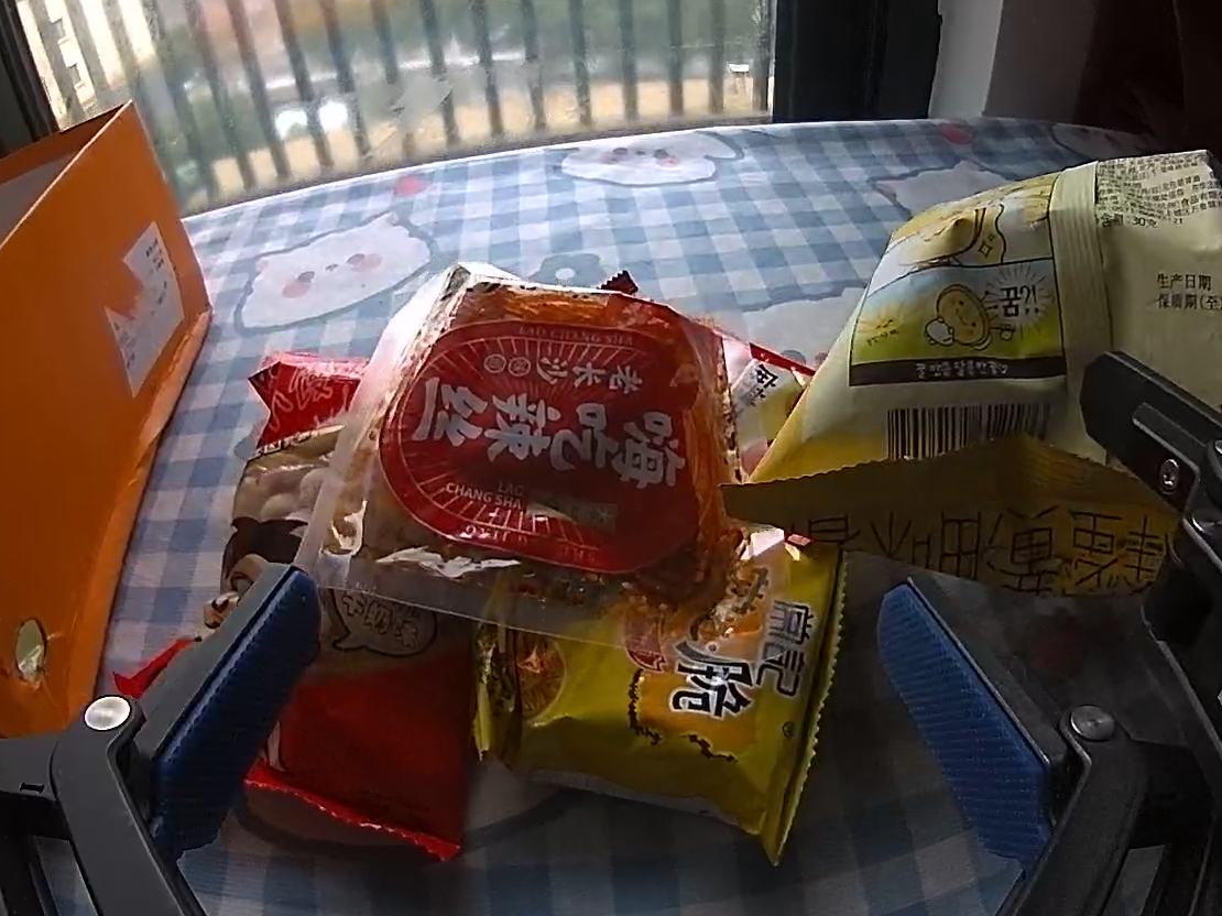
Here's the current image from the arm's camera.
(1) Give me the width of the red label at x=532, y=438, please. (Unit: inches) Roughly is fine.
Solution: roughly 3 in
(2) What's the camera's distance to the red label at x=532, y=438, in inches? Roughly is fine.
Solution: The red label at x=532, y=438 sits about 6 in away.
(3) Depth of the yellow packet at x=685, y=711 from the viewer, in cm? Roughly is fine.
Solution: Its depth is about 12 cm.
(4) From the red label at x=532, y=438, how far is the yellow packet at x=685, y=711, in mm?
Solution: It comes to 68 mm.
